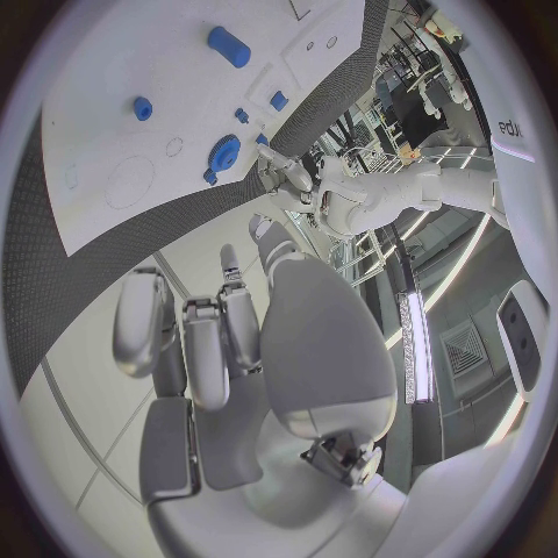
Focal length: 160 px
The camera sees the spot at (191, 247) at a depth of 41.0 inches.
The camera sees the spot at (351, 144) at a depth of 25.2 inches.
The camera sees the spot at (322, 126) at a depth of 18.6 inches.
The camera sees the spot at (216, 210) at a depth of 17.5 inches.
